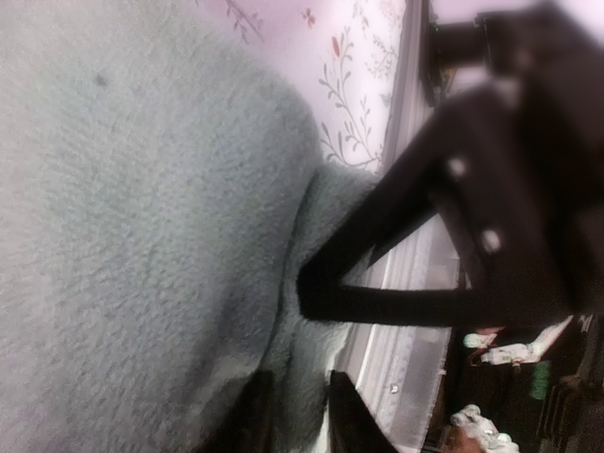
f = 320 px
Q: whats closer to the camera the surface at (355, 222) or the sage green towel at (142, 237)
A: The sage green towel at (142, 237)
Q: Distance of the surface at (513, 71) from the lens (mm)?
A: 281 mm
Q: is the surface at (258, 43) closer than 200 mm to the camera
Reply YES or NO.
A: YES
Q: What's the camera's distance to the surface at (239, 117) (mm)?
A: 75 mm
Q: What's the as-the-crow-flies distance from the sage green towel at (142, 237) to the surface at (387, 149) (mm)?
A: 181 mm
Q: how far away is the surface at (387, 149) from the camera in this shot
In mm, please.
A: 207 mm
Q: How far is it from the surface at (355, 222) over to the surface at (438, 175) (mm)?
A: 27 mm
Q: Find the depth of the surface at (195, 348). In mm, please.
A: 69 mm
